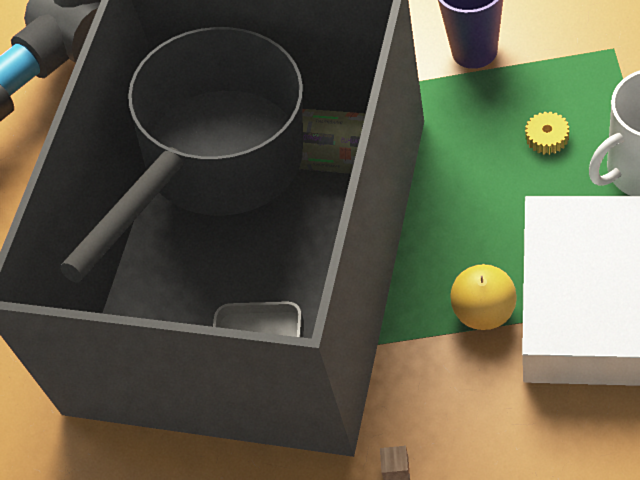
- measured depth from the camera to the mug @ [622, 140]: 1.21 m
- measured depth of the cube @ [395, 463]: 1.13 m
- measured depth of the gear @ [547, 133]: 1.31 m
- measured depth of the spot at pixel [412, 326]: 1.23 m
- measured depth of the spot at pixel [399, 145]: 1.23 m
